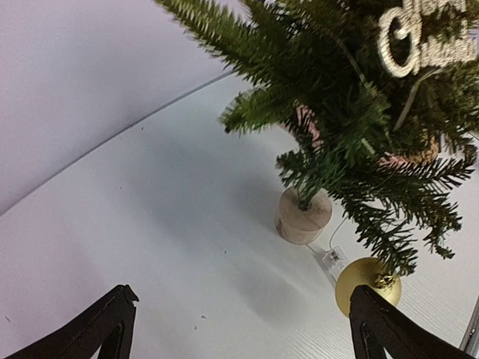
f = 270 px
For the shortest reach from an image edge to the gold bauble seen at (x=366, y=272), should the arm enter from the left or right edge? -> Right
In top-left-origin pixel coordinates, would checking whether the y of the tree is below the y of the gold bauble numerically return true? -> Yes
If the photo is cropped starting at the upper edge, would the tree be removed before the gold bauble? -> Yes
